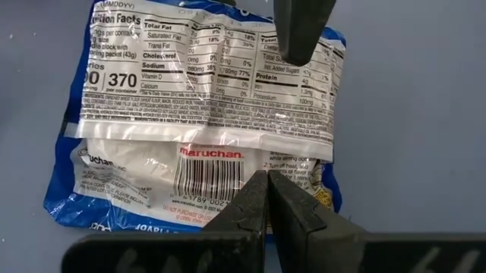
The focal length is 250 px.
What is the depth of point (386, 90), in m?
0.14
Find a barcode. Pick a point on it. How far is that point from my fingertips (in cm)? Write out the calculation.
Where the fingertips would meet: pixel (268, 181), depth ≈ 11.0 cm
Barcode: pixel (208, 178), depth ≈ 9.6 cm
Forward = object depth - fingertip depth = 9.6 - 11.0 = -1.4 cm
Right of the fingertips ≈ -2.4 cm
Down from the fingertips ≈ -0.4 cm
Straight-line distance = √(forward² + right² + down²) = √((-1.4)² + (-2.4)² + (-0.4)²) = 2.8 cm
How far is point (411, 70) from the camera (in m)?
0.15
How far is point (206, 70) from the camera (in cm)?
9.6
